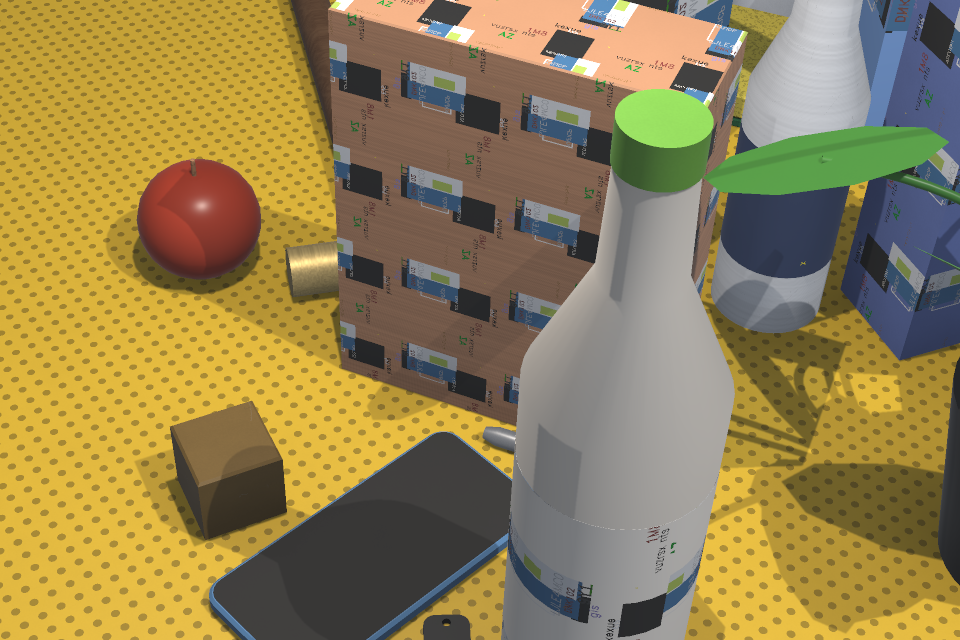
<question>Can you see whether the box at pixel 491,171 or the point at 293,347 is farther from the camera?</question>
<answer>The point at 293,347 lies farther out.</answer>
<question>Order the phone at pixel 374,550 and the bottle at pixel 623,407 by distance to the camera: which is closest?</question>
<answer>Closer: the bottle</answer>
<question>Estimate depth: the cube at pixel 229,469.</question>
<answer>Roughly 711 mm from the viewpoint.</answer>
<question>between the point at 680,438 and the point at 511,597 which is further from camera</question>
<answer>The farther one is the point at 511,597.</answer>
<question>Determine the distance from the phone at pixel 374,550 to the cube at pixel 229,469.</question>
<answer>I get 76 mm.</answer>
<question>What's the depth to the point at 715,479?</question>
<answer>Close to 567 mm.</answer>
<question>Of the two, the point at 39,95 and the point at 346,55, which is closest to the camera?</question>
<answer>The point at 346,55 is closer.</answer>
